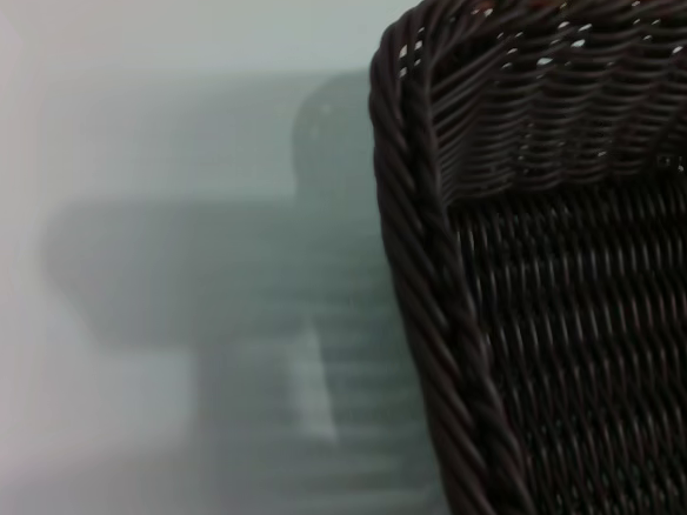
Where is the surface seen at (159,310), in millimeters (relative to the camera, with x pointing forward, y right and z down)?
(282, -72, 21)

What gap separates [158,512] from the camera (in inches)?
10.13

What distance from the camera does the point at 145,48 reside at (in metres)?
0.32

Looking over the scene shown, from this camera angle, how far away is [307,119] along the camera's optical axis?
326 mm

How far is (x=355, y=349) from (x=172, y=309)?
0.247 feet

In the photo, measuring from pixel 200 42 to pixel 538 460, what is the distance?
0.754 feet

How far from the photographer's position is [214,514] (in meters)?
0.26

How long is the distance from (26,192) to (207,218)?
7.1cm

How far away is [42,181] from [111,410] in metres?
0.10

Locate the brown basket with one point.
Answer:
(560, 263)

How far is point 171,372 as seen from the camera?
27.5 centimetres

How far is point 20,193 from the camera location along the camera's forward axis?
28.7cm

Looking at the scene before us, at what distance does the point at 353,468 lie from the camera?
0.910ft

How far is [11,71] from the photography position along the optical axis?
30.4cm

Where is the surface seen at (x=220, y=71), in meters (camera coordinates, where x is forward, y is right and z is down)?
(0.325, -0.056, -0.085)
